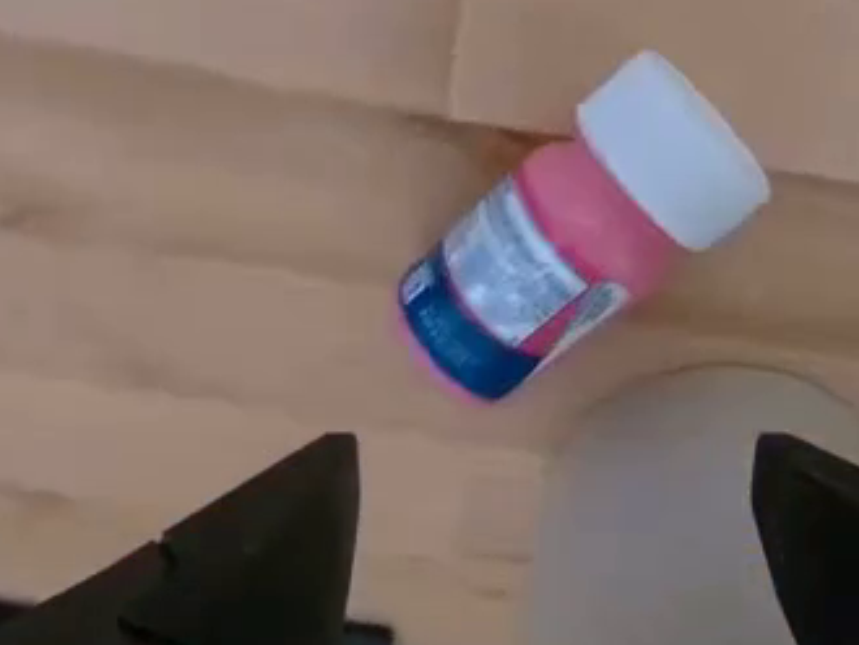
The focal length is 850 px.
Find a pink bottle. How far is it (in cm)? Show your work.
Pixel: (571, 237)
Edge pixels: (512, 172), (632, 302)
Apparent span = sqrt((632 - 512)**2 + (302 - 172)**2) = 177 px
Actual span ~ 3.5 cm
Depth = focal length * actual span / apparent span = 850 * 3.5 / 177 = 16.8 cm
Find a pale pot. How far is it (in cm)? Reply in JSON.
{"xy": [675, 550], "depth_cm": 16.5}
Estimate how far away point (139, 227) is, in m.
0.21
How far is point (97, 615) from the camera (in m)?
0.06
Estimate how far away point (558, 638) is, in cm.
17.0
